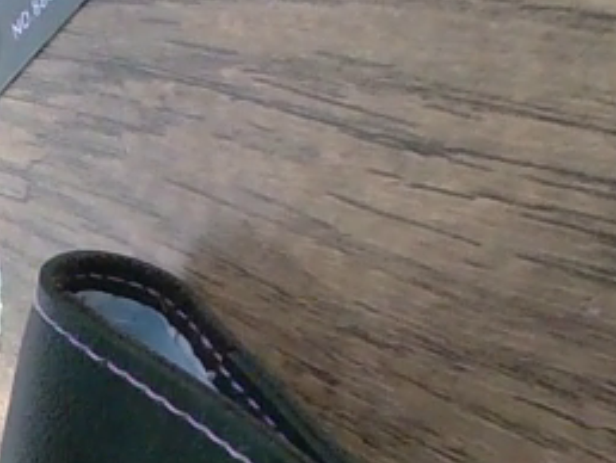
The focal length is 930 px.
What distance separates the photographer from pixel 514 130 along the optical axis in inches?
3.53

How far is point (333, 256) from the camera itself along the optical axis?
0.11 m

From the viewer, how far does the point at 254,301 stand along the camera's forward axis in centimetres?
11.6

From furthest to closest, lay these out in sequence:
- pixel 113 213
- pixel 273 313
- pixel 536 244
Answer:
pixel 113 213
pixel 273 313
pixel 536 244

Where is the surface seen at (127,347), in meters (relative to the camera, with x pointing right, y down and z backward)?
(-0.021, 0.013, -0.104)

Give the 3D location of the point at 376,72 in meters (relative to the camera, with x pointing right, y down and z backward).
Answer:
(0.007, -0.017, -0.100)

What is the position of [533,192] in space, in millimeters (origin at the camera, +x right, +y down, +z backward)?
(21, -4, -89)

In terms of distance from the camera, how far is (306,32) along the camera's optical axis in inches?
4.20

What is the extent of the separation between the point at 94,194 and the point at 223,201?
0.03 m

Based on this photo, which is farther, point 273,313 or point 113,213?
point 113,213

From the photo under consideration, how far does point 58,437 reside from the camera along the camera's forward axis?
112mm

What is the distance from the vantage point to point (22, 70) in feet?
0.49

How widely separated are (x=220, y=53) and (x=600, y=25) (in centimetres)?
4.9

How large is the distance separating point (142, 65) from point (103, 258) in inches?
1.07

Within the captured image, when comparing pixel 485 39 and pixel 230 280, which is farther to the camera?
pixel 230 280

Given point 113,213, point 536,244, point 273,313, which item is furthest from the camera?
point 113,213

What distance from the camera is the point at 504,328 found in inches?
3.61

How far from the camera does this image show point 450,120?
3.72 inches

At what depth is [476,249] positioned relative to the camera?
93 mm

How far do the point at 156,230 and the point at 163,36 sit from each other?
0.03 m

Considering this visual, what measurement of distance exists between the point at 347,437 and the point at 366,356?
1.0 cm

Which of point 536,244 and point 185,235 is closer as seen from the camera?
point 536,244
